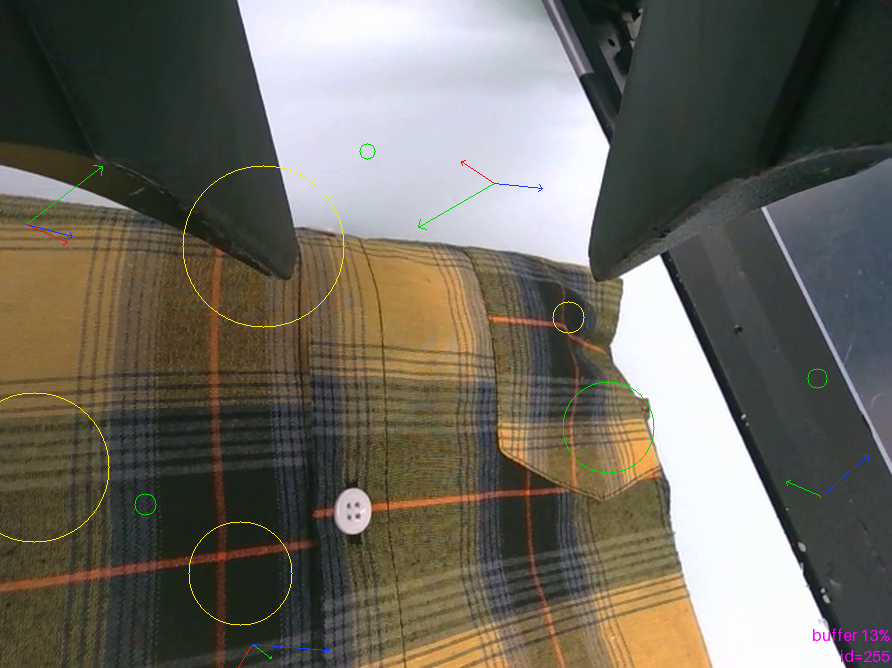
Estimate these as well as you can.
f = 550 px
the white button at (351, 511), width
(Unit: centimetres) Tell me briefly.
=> I'd put it at 1.1 centimetres.
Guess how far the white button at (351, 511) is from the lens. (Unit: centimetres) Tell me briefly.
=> Close to 15.6 centimetres.
